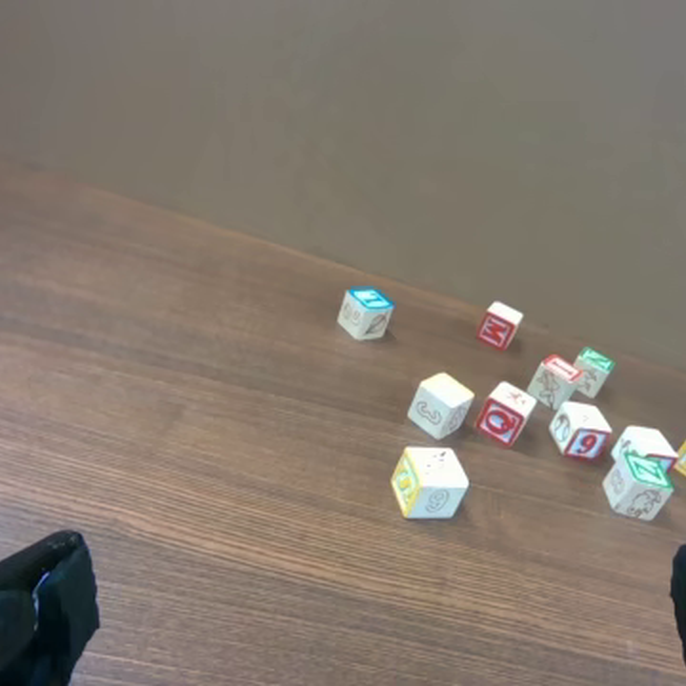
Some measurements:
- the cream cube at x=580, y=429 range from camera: 44.4 cm
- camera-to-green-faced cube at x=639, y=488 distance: 40.6 cm
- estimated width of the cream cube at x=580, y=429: 3.8 cm
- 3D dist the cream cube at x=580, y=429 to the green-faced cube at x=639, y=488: 5.8 cm
